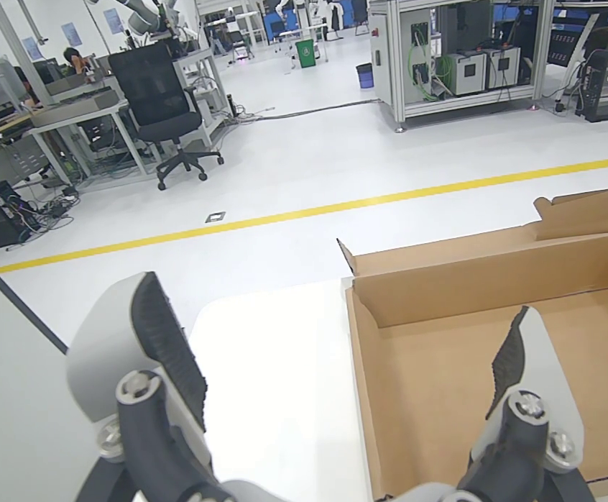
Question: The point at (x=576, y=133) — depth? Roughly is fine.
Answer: In this image, the depth of the point at (x=576, y=133) is roughly 2.3 meters.

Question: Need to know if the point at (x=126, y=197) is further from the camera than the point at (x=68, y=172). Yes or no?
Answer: no

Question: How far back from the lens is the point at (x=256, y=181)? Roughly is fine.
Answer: The z-distance from the camera to the point at (x=256, y=181) is 2.7 meters.

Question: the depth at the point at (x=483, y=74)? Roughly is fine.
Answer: Seen from the camera, the point at (x=483, y=74) lies at a depth of 2.8 meters.

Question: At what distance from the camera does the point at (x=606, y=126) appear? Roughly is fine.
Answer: Relative to the camera, the point at (x=606, y=126) sits at a depth of 2.3 meters.

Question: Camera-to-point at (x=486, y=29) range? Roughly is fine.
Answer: The point at (x=486, y=29) sits 3.0 meters from the camera.

